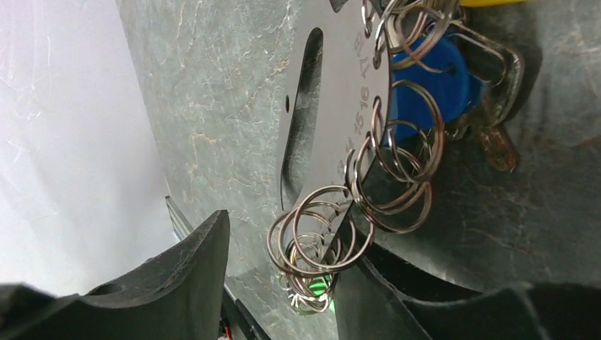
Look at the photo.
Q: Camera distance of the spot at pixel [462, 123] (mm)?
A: The depth is 96mm.
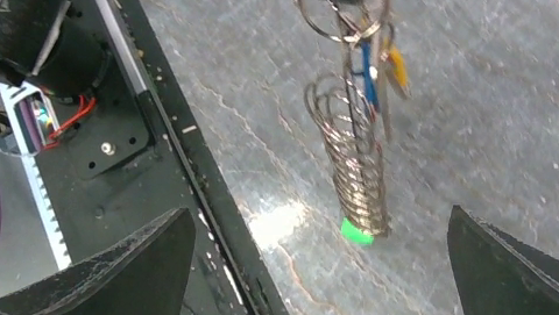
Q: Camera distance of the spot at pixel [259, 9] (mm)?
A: The depth is 432mm.
